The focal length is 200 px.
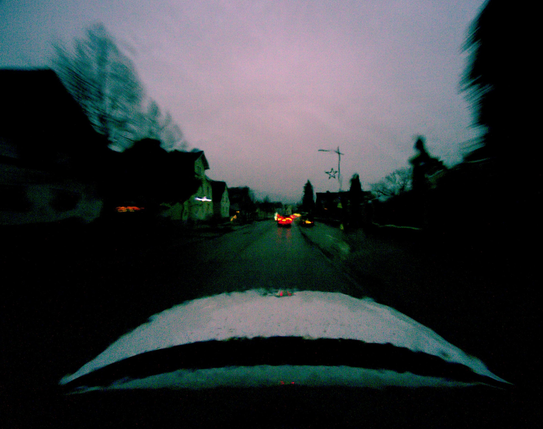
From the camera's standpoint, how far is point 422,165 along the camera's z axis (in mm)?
10489

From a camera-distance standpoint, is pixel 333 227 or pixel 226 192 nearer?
pixel 333 227

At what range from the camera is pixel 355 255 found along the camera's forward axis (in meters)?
7.11

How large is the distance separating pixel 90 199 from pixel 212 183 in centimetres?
2709

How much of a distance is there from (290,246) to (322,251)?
6.85 ft

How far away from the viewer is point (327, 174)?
21.7 m

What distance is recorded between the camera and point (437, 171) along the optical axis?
1086 cm

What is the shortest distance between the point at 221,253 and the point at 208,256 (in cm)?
67

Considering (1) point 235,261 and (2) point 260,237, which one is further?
(2) point 260,237

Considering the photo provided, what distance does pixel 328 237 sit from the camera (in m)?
13.0

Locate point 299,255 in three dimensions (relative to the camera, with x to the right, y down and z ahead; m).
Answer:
(0.93, 1.58, 7.63)

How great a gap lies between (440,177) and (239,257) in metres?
11.2

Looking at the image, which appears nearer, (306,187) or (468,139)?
(468,139)

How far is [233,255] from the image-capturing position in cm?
786

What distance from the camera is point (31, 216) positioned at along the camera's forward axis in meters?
12.1

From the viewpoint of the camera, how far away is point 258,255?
777 cm

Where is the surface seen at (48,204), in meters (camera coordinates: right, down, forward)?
(-14.49, -0.54, 12.96)

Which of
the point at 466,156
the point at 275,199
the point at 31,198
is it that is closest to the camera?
the point at 466,156

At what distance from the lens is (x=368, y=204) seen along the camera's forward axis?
1526cm

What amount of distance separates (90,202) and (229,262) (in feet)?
52.2

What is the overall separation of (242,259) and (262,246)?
2832mm

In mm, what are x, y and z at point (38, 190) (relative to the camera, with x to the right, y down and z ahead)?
(-14532, -1385, 12462)

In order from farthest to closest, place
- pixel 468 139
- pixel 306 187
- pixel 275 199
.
1. pixel 306 187
2. pixel 275 199
3. pixel 468 139
